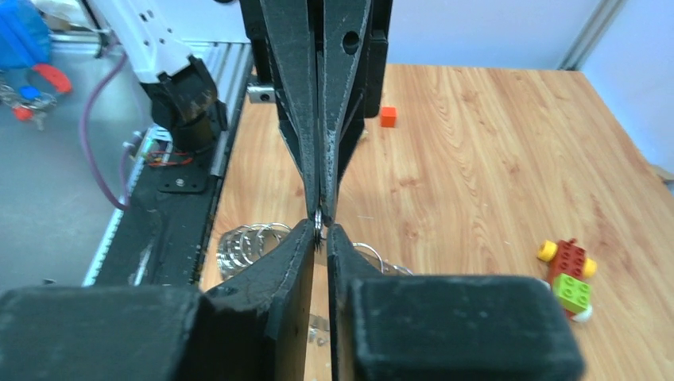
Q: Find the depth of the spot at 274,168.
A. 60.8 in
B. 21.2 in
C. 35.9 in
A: B
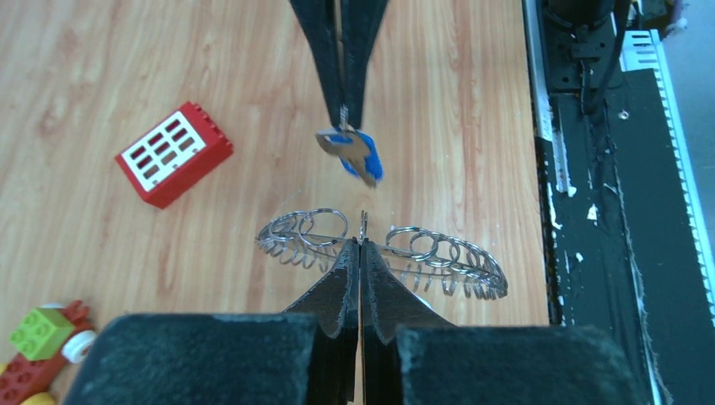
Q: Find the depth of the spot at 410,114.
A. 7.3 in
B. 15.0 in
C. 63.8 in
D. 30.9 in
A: B
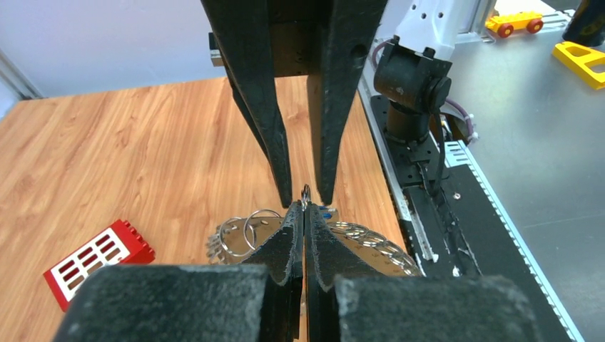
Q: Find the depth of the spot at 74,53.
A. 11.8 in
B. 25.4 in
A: B
